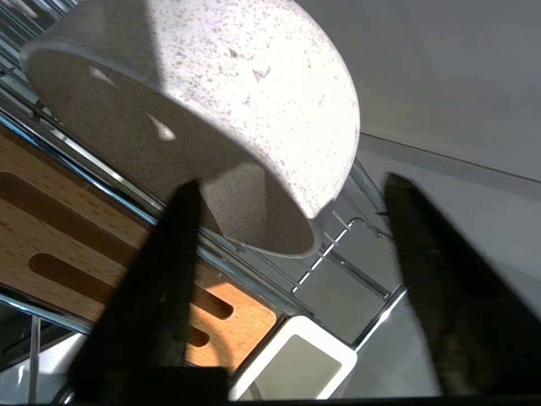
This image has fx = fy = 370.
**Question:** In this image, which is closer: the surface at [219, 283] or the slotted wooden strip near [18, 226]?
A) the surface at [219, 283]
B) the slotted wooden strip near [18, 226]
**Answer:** B

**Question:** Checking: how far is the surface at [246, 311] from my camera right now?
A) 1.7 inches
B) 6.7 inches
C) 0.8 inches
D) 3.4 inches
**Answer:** B

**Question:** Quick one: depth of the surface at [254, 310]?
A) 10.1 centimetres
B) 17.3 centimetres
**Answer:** B

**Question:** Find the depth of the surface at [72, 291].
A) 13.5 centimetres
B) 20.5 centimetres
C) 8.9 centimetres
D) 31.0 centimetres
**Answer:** A

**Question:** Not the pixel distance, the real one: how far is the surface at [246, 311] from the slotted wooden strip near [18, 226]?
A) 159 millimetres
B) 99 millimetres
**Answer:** B

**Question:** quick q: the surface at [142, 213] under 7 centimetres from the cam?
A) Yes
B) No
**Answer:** B

